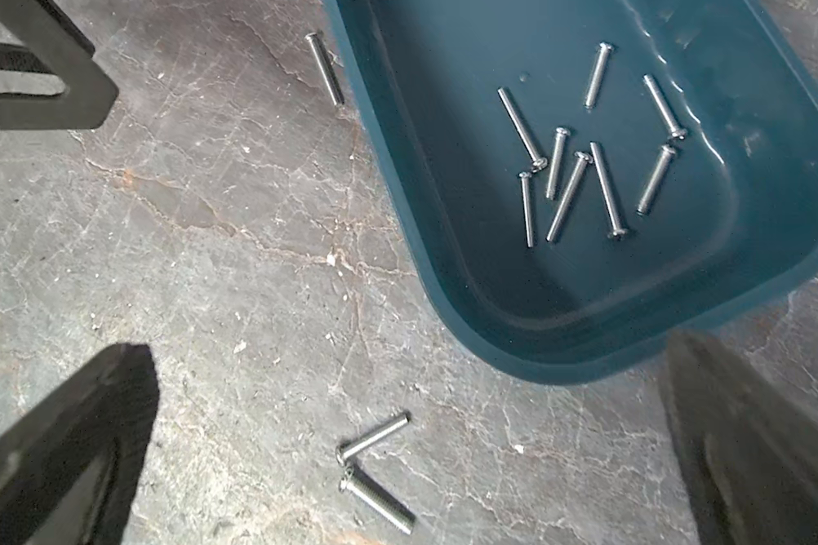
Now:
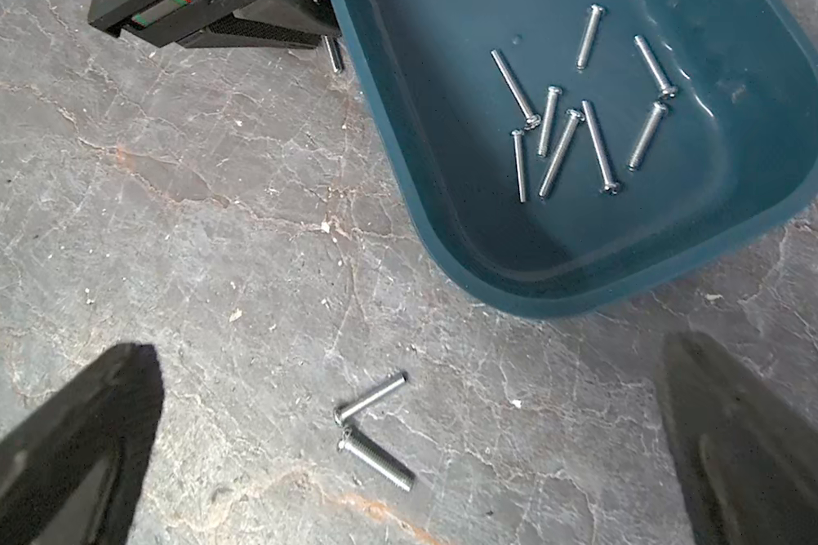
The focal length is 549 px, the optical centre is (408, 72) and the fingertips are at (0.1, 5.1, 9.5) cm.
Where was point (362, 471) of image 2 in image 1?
[363, 511]
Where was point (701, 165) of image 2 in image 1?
[711, 213]
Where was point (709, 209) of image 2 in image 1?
[718, 259]
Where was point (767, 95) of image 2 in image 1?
[779, 142]
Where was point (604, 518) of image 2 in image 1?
out of view
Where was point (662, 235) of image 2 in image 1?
[671, 285]
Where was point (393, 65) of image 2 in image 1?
[397, 99]
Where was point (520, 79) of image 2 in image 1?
[527, 118]
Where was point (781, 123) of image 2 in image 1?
[792, 172]
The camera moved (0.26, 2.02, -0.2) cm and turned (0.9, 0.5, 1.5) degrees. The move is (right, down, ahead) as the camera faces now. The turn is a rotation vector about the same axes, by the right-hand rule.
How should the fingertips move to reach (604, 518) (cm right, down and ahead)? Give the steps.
Match in image 1: out of view, so can't triangulate
Depth ≈ 21.4 cm
Right of the camera ≈ 7.7 cm
Down from the camera ≈ 16.3 cm
From the fingertips = (right, down, depth) - fingertips = (7.7, 16.3, 21.4) - (0.1, 5.1, 9.5) = (7.6, 11.2, 11.9) cm
Between the fingers? no
